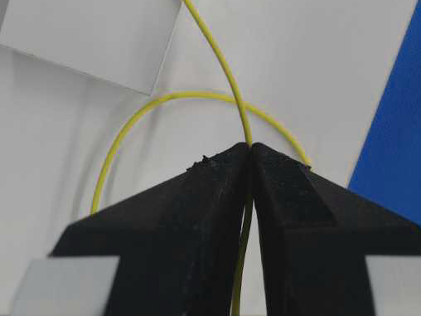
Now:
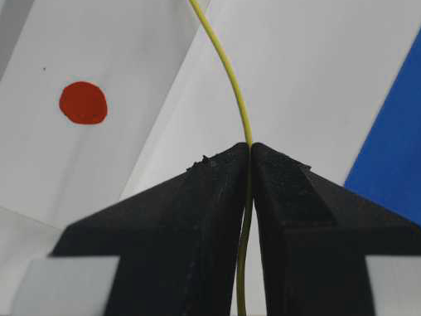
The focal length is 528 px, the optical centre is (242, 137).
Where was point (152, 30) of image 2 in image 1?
out of view
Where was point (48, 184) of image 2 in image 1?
[92, 30]
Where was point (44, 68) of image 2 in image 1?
out of view
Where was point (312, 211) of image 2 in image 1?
on the gripper
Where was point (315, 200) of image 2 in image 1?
on the gripper
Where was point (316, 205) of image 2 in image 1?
on the gripper
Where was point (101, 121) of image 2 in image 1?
out of view
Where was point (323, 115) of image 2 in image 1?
out of view
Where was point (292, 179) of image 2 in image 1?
on the gripper
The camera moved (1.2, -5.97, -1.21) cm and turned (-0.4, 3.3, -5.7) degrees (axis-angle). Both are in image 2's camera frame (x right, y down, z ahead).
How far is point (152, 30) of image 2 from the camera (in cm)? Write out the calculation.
Same point in image 1: out of view, so can't triangulate
Depth ≈ 18.0 cm
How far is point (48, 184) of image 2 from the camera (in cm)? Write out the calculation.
Same point in image 1: (92, 30)
Lens distortion: small
With the camera's turn undone = (92, 30) rotated by (0.4, -3.3, 5.7) degrees = (70, 8)
Disparity in y = 8 - 184 = -176 px
Pixels from centre = 8 - 137 = -129 px
Depth = (focal length × move down - pixels from centre × move ahead) / disparity = (528 × (-5.97) - (-129) × (-1.21)) / (-176) = (-3152.16 - 156.09) / (-176) = -3308.25 / (-176) = 18.8 cm
